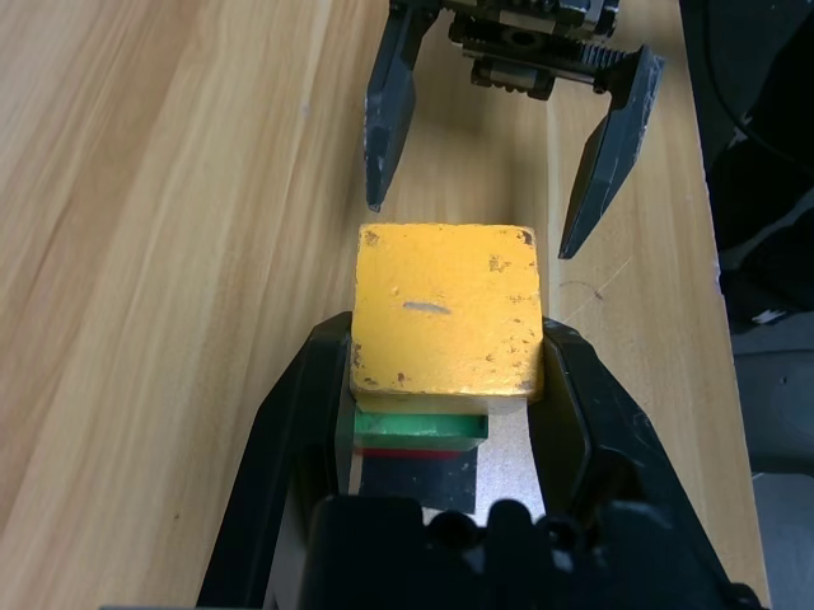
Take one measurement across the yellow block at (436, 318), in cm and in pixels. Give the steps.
Actual span: about 4.1 cm
Edges: (354, 318), (541, 318)
Apparent span = 541 - 354 = 187 px
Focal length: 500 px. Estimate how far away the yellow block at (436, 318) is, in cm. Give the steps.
Distance = focal length * actual span / apparent span = 500 * 4.1 / 187 = 11.0 cm
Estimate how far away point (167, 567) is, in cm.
19.6
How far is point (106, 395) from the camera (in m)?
0.220
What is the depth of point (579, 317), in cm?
24.7
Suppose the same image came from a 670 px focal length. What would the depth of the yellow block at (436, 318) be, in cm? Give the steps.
Distance = focal length * actual span / apparent span = 670 * 4.1 / 187 = 14.7 cm
